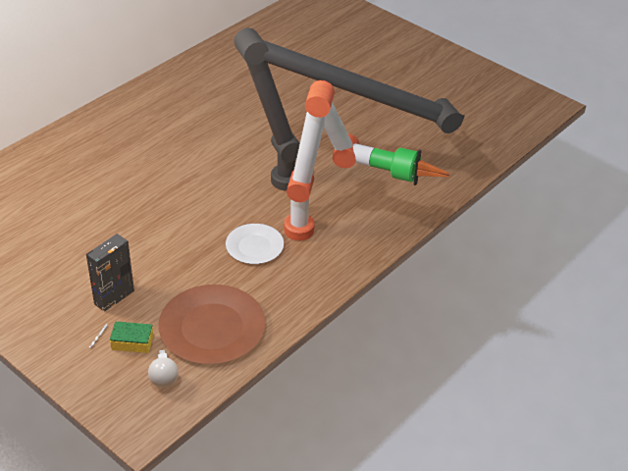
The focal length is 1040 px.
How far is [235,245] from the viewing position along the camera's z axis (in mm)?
2645

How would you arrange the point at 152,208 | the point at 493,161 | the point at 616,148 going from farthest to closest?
the point at 616,148 > the point at 493,161 > the point at 152,208

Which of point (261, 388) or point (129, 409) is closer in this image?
point (129, 409)

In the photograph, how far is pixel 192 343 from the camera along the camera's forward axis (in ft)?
7.897

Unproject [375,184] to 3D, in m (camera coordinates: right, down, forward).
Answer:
(0.167, -0.138, 2.847)

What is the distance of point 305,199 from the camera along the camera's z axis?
2.581 meters

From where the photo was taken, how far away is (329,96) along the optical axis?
93.89 inches

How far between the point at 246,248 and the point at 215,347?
0.335m

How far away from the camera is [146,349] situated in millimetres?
2378

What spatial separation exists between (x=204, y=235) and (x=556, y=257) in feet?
4.697

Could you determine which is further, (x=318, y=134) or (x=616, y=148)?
(x=616, y=148)

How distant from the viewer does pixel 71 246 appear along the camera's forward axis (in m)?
2.634

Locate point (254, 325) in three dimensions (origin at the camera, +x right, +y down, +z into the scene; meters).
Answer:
(-0.139, 0.210, 2.445)

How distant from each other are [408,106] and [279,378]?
99.7 cm

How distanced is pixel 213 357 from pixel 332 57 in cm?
128.3

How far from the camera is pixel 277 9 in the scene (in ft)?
11.468

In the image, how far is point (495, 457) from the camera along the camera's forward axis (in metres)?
2.970

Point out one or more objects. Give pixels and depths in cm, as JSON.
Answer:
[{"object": "plate", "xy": [211, 324], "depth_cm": 245.3}, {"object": "ball", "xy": [163, 372], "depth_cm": 227.3}]
